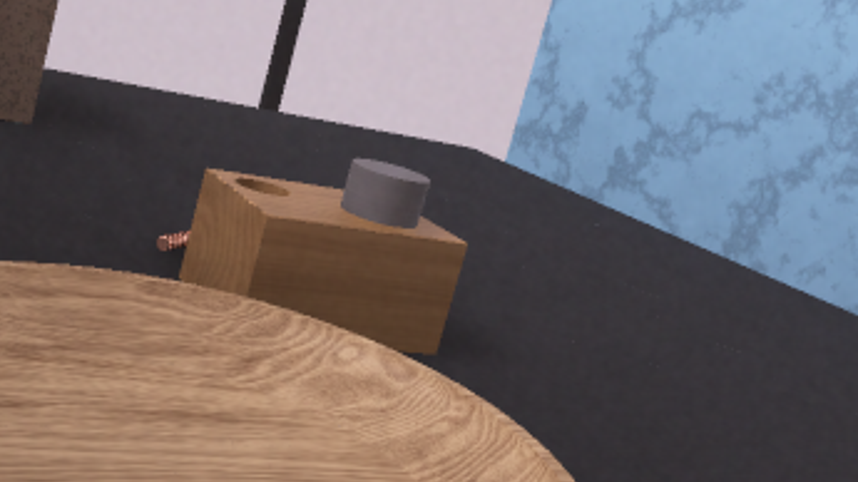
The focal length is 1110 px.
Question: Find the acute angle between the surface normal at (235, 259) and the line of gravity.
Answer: ~90°.

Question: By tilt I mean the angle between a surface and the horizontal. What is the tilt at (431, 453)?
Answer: ~23°.

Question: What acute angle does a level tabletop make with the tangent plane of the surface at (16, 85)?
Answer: ~90°.

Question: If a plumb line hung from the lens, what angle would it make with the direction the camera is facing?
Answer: ~78°.

